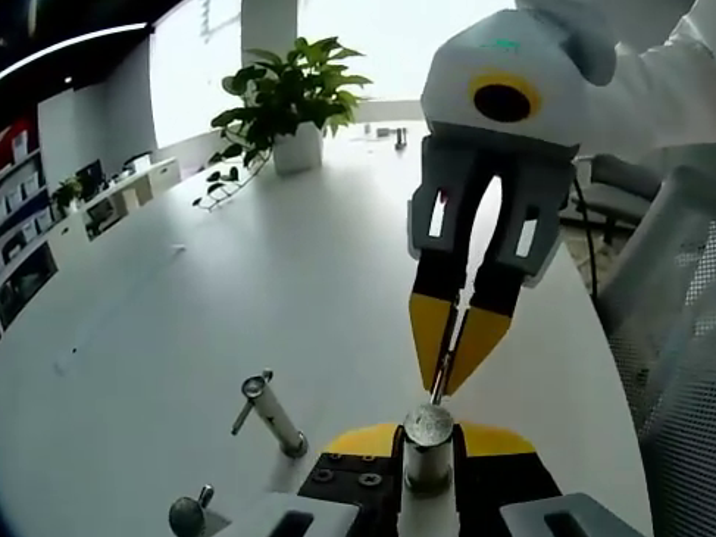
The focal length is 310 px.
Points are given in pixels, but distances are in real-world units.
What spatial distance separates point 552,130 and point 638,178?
2038 mm

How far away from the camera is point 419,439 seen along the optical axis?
103 millimetres

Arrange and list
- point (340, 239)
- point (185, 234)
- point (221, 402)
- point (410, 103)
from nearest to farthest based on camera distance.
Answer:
point (221, 402), point (340, 239), point (185, 234), point (410, 103)

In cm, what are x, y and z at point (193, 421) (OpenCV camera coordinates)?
(-13.0, 10.8, 18.9)

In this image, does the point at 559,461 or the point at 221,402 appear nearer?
the point at 559,461

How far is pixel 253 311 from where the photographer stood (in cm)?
29.4

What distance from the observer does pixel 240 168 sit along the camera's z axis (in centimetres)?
95.4

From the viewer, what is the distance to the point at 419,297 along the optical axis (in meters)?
0.144

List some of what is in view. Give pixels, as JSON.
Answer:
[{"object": "white table", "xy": [155, 328]}]

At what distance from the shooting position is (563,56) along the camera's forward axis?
3.07 inches

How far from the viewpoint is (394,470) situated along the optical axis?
0.249 feet

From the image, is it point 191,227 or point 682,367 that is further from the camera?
point 191,227

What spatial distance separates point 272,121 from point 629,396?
0.791 metres

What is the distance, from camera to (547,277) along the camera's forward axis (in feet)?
0.902

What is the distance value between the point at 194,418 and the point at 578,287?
1.197ft

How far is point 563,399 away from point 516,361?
0.153ft

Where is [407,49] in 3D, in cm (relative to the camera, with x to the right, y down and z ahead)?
(27.5, -164.4, 188.4)

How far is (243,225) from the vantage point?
49.9 cm
